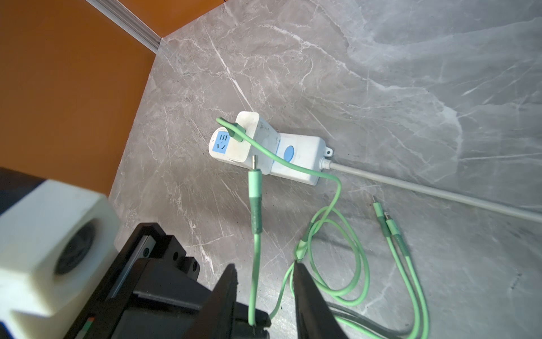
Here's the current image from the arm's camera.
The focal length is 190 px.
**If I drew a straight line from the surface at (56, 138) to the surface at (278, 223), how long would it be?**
Around 62.8cm.

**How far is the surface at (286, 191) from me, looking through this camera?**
Maybe 25.7cm.

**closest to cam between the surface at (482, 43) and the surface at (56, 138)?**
The surface at (482, 43) is in front.

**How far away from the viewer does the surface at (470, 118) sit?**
The camera is 17.7cm from the surface at (470, 118).

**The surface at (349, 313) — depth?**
Depth: 18.7cm.

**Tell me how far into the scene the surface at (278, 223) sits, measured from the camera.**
I'd say 25.1cm.

